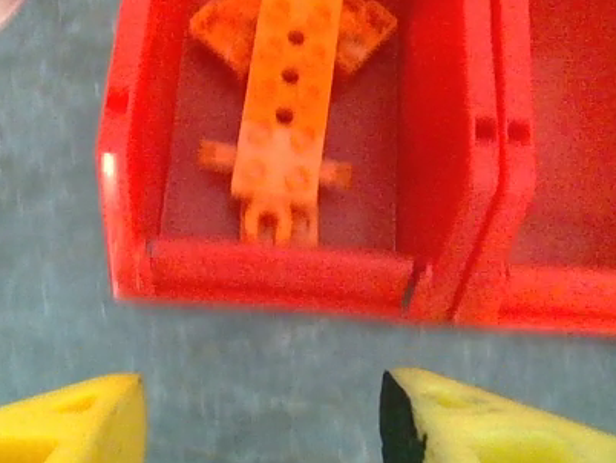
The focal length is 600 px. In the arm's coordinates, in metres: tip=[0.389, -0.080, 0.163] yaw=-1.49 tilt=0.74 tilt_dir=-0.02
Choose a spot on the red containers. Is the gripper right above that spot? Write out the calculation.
Red containers: pixel (278, 270)
Spot straight below the gripper: (226, 376)
Error right in the image: about 0.016 m
Error up in the image: about 0.036 m
Image right, in the arm's axes = (cos(yaw), sin(yaw)) = (cos(-1.49), sin(-1.49)) = (0.081, -0.997)
Image up, in the arm's axes = (-sin(yaw), cos(yaw)) = (0.997, 0.081)
Move = error right * image right + error up * image up = 0.016 * (0.081, -0.997) + 0.036 * (0.997, 0.081) = (0.037, -0.013) m
Target = tip + move = (0.389, -0.080) + (0.037, -0.013) = (0.426, -0.093) m
Length of the move = sqrt(0.037^2 + (-0.013)^2) = 0.039 m
Lined up (within 0.02 m)? 0.039 >= 0.02, so no
